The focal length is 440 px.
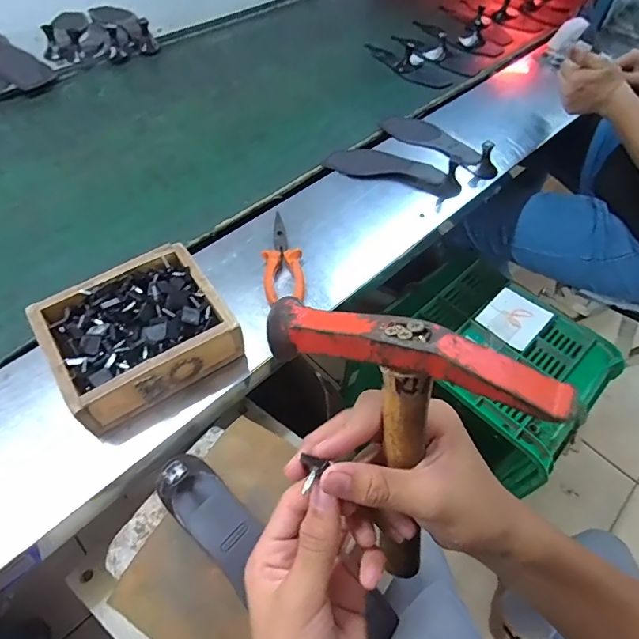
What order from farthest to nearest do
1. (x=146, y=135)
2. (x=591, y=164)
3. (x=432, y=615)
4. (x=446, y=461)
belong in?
(x=591, y=164) > (x=146, y=135) > (x=432, y=615) > (x=446, y=461)

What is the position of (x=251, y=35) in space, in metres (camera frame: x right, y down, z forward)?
(-0.160, -0.672, 1.042)

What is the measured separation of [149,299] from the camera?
1.583 ft

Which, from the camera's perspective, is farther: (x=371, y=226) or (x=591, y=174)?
(x=591, y=174)

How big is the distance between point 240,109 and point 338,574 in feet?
2.75

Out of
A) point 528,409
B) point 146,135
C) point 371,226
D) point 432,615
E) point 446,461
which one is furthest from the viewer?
point 146,135

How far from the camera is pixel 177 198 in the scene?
0.69 m

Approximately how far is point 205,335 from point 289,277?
0.17 m

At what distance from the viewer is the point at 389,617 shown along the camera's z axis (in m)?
0.36

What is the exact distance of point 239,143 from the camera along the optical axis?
789 mm

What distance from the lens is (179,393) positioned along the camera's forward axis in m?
0.49

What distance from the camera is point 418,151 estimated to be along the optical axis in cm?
76.8

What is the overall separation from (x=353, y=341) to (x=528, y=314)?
720 mm

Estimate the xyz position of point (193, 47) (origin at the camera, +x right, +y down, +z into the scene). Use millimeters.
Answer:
(-286, -616, 1000)

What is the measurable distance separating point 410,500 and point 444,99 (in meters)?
0.89

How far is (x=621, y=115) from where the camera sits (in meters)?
0.68

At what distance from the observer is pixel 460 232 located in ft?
2.90

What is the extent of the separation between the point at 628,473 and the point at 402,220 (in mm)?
1114

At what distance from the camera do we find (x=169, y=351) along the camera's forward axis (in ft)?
1.47

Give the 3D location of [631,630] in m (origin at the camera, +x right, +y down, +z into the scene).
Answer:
(0.202, 0.201, 0.285)

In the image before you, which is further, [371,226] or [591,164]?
[591,164]

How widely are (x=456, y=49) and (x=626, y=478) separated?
1.22 metres

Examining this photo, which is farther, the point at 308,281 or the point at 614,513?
the point at 614,513
